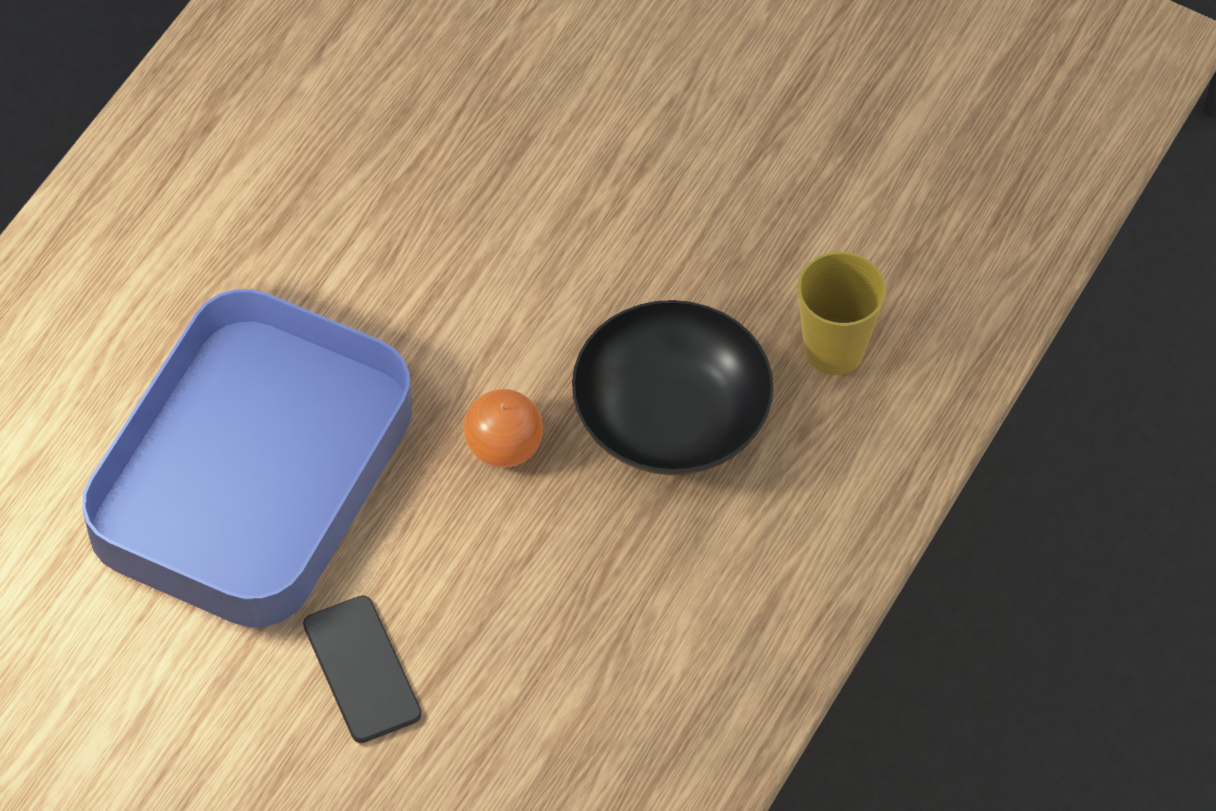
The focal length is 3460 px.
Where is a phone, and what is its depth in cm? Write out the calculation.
Position in the image: (362, 669)
Edge pixels: (329, 683), (396, 654)
Apparent size = sqrt((396 - 329)^2 + (683 - 654)^2) = 73 px
Real size: about 7.0 cm
Depth = focal length * real size / apparent size = 3460 * 7.0 / 73 = 331.8 cm
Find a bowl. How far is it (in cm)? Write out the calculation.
Position in the image: (673, 386)
Edge pixels: (572, 387), (772, 387)
Apparent size = 772 - 572 = 200 px
Real size: about 19.8 cm
Depth = focal length * real size / apparent size = 3460 * 19.8 / 200 = 342.5 cm
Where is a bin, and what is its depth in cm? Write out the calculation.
Position in the image: (248, 457)
Edge pixels: (166, 593), (328, 318)
Apparent size = sqrt((328 - 166)^2 + (593 - 318)^2) = 319 px
Real size: about 32.8 cm
Depth = focal length * real size / apparent size = 3460 * 32.8 / 319 = 355.8 cm
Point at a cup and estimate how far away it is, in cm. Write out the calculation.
Position in the image: (839, 310)
Edge pixels: (813, 367), (854, 253)
Apparent size = sqrt((854 - 813)^2 + (367 - 253)^2) = 121 px
Real size: about 12.5 cm
Depth = focal length * real size / apparent size = 3460 * 12.5 / 121 = 357.4 cm
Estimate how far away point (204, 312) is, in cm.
344.9
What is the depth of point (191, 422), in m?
3.438
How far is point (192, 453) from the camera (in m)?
3.419
